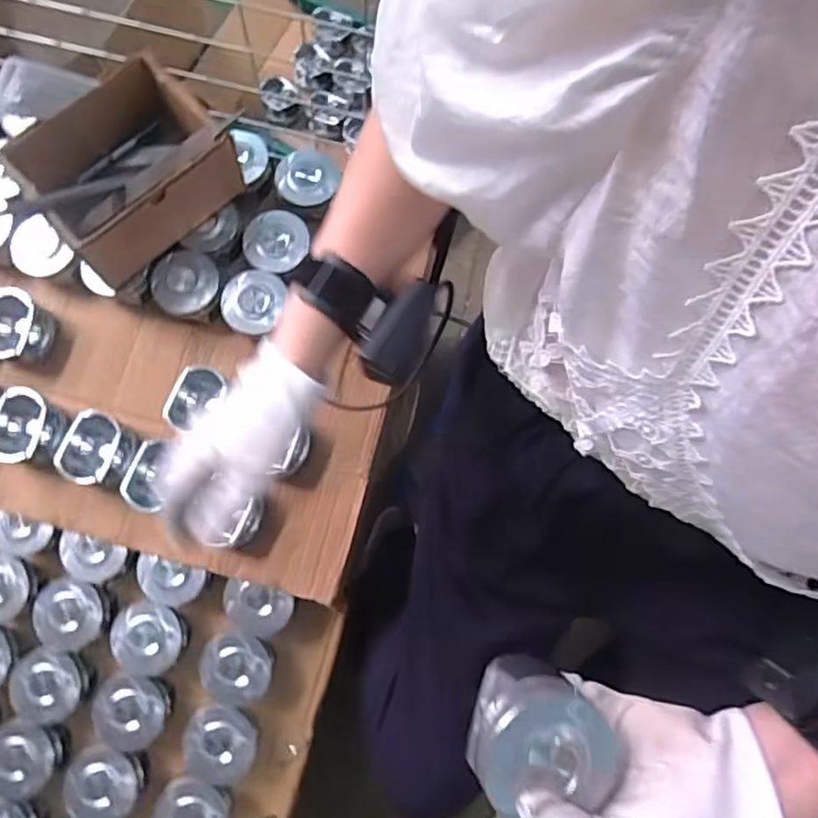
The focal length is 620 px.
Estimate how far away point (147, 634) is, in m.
0.67
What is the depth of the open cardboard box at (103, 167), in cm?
68.9
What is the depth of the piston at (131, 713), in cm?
67.4
